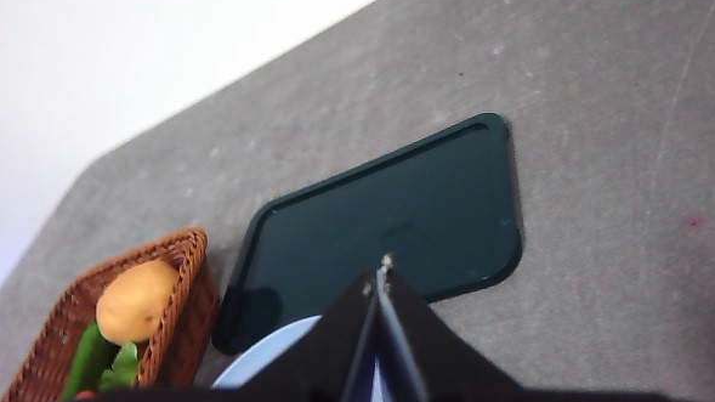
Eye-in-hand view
Locate a dark tray and estimate the distance from the camera (mm). Not visible? Then just say "absent". column 380, row 215, 434 millimetres
